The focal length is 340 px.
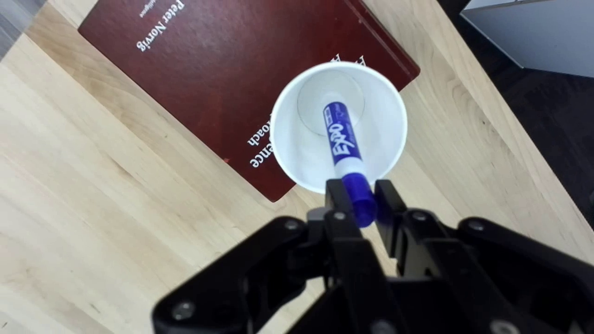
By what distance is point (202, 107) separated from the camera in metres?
0.325

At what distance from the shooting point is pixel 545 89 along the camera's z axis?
120.9 cm

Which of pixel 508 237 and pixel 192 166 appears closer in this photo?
pixel 508 237

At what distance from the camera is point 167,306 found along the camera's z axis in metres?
0.083

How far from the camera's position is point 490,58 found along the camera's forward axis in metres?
1.174

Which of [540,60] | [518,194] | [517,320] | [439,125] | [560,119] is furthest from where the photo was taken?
[560,119]

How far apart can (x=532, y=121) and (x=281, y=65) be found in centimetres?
128.5

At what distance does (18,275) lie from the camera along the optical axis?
44.2 cm

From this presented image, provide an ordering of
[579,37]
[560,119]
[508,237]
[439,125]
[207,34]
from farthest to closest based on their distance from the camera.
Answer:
[560,119]
[579,37]
[439,125]
[207,34]
[508,237]

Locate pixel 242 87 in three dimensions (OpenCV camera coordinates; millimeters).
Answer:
(-53, -75, 317)

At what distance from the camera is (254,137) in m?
0.334

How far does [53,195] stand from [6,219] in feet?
0.238

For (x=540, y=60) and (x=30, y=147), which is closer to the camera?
(x=30, y=147)

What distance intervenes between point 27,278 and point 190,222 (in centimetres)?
23.8

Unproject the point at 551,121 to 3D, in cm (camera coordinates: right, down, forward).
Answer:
(92.5, -17.1, 124.9)

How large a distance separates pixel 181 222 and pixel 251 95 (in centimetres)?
19.0

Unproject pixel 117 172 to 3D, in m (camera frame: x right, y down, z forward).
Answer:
(-0.208, 0.006, 0.389)

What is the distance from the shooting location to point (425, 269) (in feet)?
0.343

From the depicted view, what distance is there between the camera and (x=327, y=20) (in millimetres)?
294

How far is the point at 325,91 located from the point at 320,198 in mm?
155

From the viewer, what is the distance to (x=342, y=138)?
208 mm

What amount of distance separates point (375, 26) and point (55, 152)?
1.200 feet
